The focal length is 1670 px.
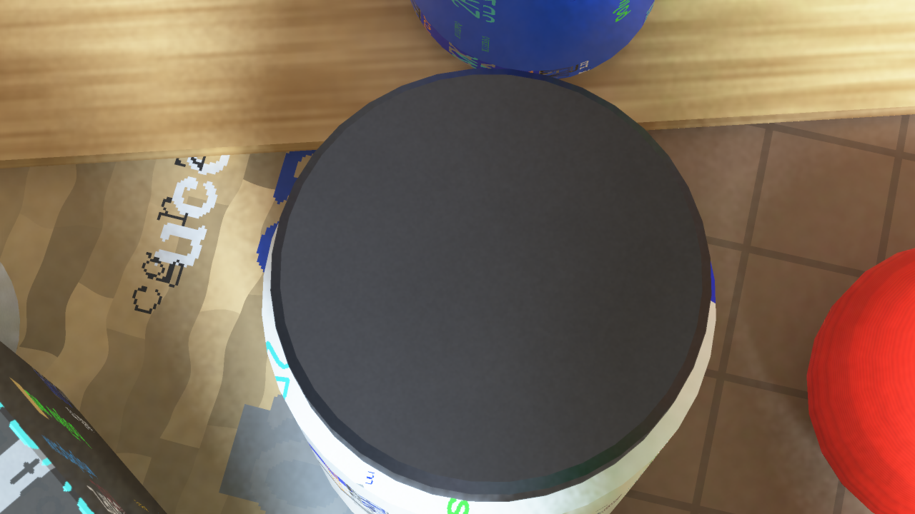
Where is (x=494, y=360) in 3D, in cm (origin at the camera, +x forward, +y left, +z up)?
(30.2, -0.7, -1.9)

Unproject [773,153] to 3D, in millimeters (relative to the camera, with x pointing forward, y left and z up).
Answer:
(440, -83, 27)

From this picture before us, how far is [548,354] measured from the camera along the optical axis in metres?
0.30

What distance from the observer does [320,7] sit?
0.44 meters

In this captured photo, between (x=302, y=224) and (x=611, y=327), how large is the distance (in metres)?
0.06

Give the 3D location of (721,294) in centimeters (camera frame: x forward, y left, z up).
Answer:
(43.0, -6.8, -1.0)

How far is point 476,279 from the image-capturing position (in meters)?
0.31

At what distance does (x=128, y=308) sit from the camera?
42.6cm

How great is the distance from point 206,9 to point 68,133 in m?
0.05

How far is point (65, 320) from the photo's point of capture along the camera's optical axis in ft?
1.40

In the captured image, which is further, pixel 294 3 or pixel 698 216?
pixel 294 3

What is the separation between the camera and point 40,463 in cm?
25.3

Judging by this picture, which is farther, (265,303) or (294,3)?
(294,3)

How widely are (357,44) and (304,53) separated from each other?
0.046ft

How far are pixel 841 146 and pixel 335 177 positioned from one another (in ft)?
0.59

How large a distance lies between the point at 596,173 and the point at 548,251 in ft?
0.06

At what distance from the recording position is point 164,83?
435mm

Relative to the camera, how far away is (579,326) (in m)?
0.30

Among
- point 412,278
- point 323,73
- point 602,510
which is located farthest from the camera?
point 323,73

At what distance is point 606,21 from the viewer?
0.40m

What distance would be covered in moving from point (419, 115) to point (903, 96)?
0.17m

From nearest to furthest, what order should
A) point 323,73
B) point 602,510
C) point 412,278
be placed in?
point 412,278
point 602,510
point 323,73
